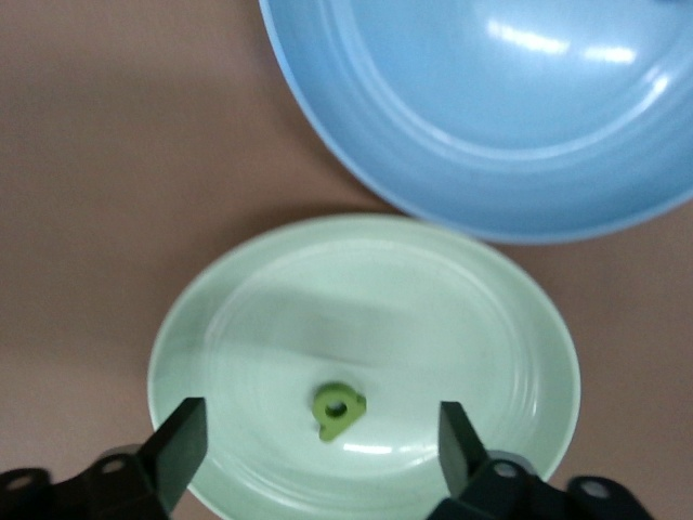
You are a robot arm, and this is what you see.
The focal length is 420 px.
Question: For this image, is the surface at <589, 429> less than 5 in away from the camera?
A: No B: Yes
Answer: A

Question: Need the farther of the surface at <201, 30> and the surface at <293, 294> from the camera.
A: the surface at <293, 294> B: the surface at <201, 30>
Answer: A

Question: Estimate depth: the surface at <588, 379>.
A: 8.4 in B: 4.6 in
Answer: A

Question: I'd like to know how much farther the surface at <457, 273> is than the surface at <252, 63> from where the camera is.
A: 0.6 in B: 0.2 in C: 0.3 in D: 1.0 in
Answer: D

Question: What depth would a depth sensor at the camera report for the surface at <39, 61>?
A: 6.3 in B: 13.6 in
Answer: A

